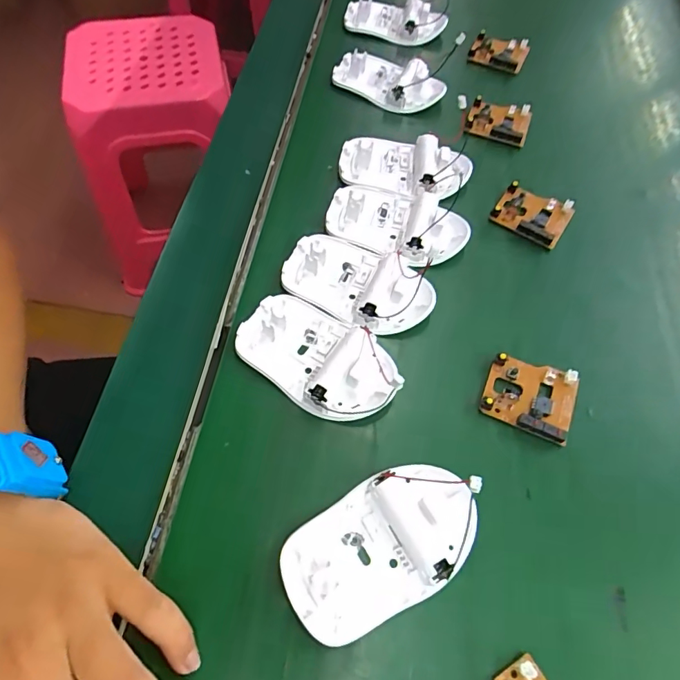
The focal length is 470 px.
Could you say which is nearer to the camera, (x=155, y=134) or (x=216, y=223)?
(x=216, y=223)

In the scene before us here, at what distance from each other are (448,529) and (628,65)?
18.63 inches

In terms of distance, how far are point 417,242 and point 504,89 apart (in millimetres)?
245

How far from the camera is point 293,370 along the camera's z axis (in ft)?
0.89

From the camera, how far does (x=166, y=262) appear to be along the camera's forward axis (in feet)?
1.00

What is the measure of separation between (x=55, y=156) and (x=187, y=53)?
0.64 meters

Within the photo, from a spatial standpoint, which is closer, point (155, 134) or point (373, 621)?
point (373, 621)

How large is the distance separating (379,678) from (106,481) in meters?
0.17

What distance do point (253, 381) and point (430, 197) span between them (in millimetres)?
177

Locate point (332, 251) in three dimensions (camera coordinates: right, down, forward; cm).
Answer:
(-0.5, -5.9, 31.1)

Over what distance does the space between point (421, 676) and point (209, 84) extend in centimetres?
95.9

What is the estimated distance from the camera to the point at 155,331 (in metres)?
0.32

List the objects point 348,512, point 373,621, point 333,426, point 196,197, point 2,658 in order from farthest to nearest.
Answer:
1. point 196,197
2. point 333,426
3. point 348,512
4. point 373,621
5. point 2,658

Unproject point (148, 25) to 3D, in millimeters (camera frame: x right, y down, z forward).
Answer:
(-393, -644, 960)

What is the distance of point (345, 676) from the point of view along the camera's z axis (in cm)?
20.4

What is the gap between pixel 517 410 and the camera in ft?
0.87

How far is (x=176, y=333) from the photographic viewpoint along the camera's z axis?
315 millimetres

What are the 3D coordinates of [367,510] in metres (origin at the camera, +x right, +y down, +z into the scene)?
(0.014, 0.086, 0.235)

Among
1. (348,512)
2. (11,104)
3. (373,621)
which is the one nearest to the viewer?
(373,621)

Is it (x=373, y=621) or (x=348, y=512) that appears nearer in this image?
(x=373, y=621)

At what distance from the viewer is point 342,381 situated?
257mm

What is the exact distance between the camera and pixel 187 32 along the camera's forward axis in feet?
3.12

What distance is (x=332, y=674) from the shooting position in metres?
0.20
